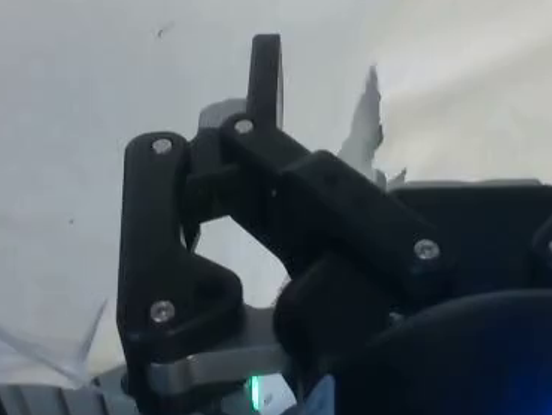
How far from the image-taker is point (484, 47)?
645 millimetres

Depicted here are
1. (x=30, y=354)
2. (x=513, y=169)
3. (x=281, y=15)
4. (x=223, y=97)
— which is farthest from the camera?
(x=30, y=354)

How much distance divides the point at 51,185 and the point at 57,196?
13 mm

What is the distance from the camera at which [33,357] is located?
36.41 inches

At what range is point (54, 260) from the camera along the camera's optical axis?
0.815 meters

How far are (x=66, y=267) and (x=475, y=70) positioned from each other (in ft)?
1.319

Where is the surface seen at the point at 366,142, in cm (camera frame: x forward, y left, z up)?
(70.4, -7.1, 5.1)

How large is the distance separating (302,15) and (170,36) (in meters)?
0.094

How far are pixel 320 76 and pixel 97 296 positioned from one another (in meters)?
0.326

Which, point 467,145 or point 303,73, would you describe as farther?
point 467,145

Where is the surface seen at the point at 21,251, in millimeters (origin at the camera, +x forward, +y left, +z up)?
(807, 221, -38)

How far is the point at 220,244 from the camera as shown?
2.631ft

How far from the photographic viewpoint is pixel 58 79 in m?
0.667

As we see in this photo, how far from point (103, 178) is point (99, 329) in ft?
0.677

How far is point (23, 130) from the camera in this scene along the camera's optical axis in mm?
703

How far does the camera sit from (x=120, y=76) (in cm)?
66.4

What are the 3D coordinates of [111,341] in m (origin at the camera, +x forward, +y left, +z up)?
(0.904, 0.161, -0.130)

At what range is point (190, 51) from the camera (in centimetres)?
64.7

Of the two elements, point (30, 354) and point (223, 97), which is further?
point (30, 354)

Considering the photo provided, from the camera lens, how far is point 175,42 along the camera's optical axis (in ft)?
2.106

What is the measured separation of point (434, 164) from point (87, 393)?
0.480m

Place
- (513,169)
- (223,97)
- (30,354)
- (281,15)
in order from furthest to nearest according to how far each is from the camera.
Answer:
(30,354) > (513,169) > (223,97) > (281,15)
